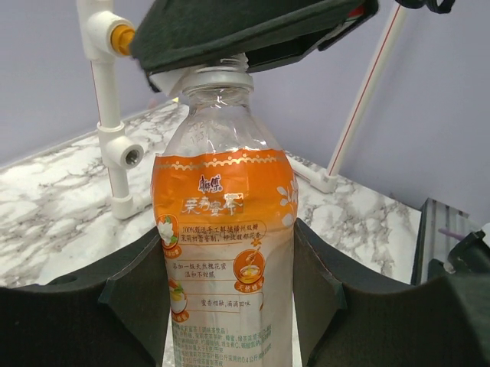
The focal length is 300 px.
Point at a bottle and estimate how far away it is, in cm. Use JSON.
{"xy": [225, 186], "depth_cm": 10.4}
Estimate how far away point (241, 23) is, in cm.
10.7
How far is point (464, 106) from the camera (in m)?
0.59
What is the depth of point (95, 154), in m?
0.62
